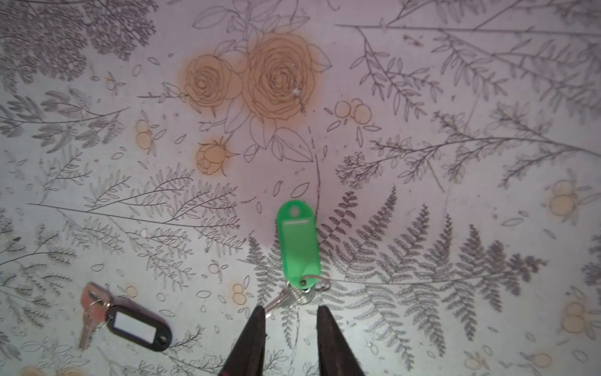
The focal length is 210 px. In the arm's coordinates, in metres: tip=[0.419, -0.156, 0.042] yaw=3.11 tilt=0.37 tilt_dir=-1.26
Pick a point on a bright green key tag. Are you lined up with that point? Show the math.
Bright green key tag: pixel (297, 232)
Where the gripper would land: (296, 285)
Offset right in the picture: about 0.000 m
Offset up in the picture: about 0.029 m
Picture right, in the arm's axes = (cos(yaw), sin(yaw)) = (cos(3.11), sin(3.11)) = (-1.000, 0.032)
Picture up, in the arm's axes = (-sin(yaw), cos(yaw)) = (-0.032, -1.000)
Move = offset right * picture right + offset up * picture up = 0.000 * (-1.000, 0.032) + 0.029 * (-0.032, -1.000) = (-0.001, -0.029) m
New position = tip + move = (0.419, -0.156) + (-0.001, -0.029) = (0.418, -0.185) m
Distance to move = sqrt((-0.001)^2 + (-0.029)^2) = 0.029 m
Lined up (within 0.02 m)? 0.029 >= 0.02, so no
